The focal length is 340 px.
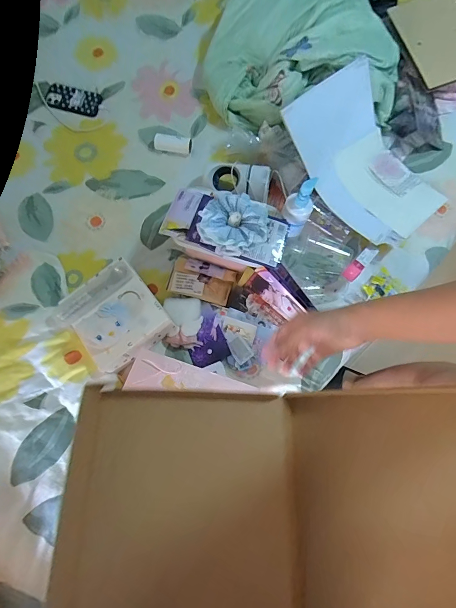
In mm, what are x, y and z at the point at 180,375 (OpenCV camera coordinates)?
(-102, 153, 728)

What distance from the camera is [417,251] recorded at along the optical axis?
0.92 metres

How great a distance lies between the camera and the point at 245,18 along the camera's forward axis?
3.211 ft

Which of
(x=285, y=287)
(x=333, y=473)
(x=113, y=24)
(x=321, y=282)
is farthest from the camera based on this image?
(x=113, y=24)

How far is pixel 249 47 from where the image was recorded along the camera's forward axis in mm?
995

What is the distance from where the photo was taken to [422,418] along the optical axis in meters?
0.45

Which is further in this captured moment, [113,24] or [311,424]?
[113,24]

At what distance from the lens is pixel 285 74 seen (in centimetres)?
87.6

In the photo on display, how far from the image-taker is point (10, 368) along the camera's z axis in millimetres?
753

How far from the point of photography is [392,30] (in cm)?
99.0

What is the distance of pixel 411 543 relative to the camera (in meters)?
0.42

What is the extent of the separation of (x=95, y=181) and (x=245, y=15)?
2.130 feet

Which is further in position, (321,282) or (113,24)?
(113,24)

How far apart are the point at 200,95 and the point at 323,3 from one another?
396 millimetres

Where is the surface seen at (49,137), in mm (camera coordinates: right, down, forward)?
(-517, -483, 983)

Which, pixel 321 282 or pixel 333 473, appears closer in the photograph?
pixel 333 473

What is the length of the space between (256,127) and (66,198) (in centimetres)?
57.7

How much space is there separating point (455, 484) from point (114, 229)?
2.949ft

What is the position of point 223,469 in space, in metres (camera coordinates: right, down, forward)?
(-0.007, 0.231, 0.474)

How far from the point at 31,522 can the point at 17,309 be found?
44.2cm

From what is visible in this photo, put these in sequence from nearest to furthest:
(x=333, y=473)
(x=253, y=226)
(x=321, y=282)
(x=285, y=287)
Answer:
(x=333, y=473) < (x=253, y=226) < (x=285, y=287) < (x=321, y=282)

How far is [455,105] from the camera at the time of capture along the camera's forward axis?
3.254 ft

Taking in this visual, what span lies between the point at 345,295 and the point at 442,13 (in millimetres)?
853
